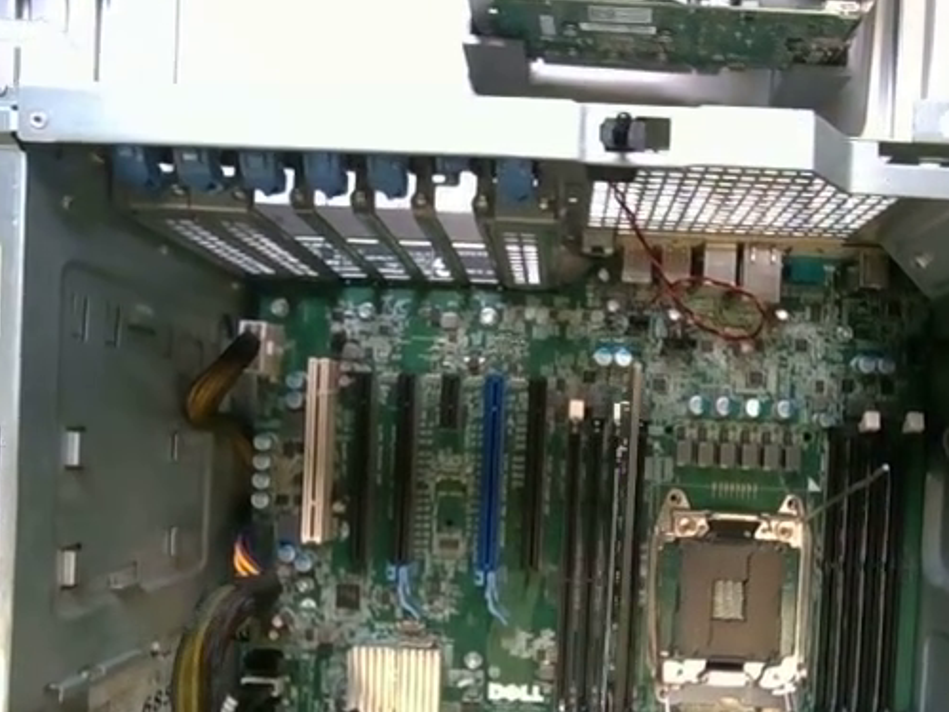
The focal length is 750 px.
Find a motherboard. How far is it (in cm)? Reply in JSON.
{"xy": [542, 507], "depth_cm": 35.9}
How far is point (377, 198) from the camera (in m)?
0.249
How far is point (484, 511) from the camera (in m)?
0.351
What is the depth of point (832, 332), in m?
0.359
